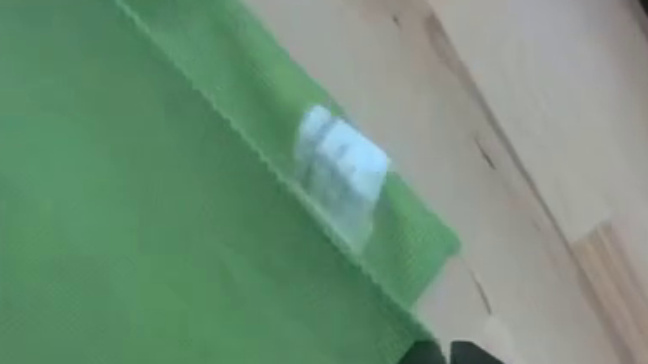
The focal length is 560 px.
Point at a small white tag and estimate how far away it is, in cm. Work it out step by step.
Location: (338, 170)
Endpoints: (300, 121), (375, 211)
Span in the image = sqrt((375 - 300)^2 + (211 - 121)^2) = 117 px
Real span ≈ 4.4 cm
Distance = focal length * real span / span in the image = 560 * 4.4 / 117 = 21.1 cm
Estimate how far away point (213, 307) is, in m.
0.196
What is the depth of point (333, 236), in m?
0.210
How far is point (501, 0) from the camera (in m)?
0.241
